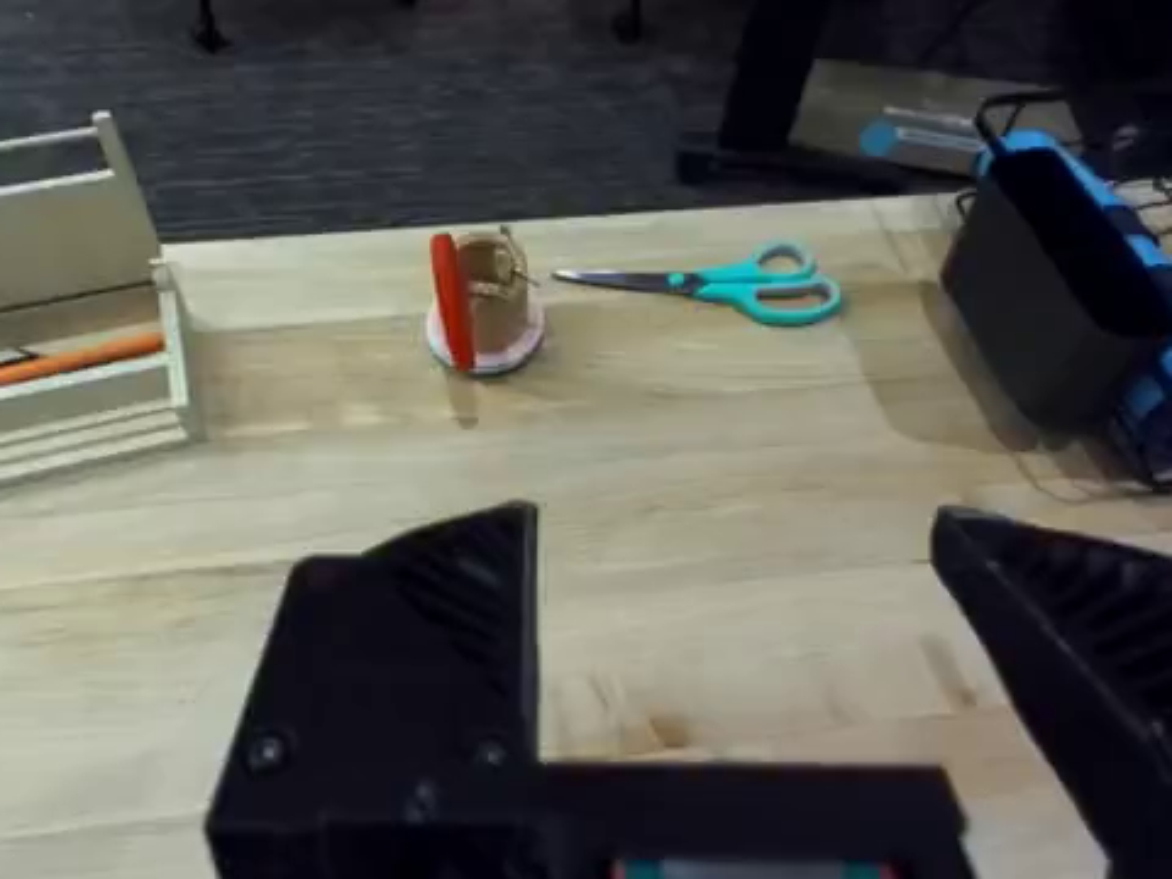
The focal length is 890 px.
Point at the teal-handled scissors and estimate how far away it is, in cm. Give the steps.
Position in the image: (745, 284)
Edges: (587, 284), (836, 284)
Span in pixels = 836 - 587 = 249 px
Actual span ≈ 18.1 cm
Depth = focal length × actual span / span in pixels = 890 × 18.1 / 249 = 64.7 cm
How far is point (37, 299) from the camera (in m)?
0.572
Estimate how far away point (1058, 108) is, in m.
2.018
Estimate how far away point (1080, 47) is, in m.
2.344
